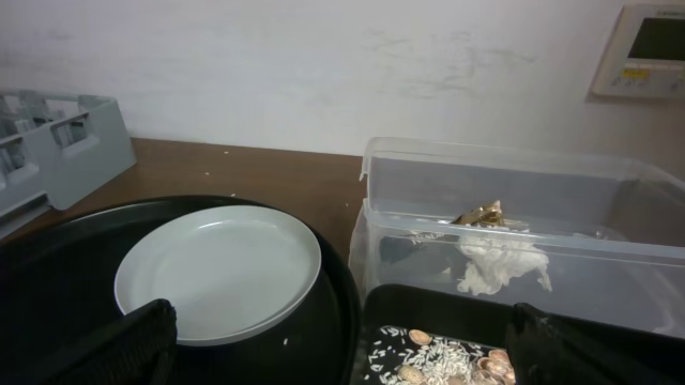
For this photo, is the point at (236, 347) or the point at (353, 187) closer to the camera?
The point at (236, 347)
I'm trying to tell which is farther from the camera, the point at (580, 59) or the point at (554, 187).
The point at (580, 59)
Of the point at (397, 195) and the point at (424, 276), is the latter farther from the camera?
Nope
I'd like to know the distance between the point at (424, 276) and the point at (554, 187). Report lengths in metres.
Approx. 0.250 metres
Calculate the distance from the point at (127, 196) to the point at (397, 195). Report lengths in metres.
Approx. 0.362 metres
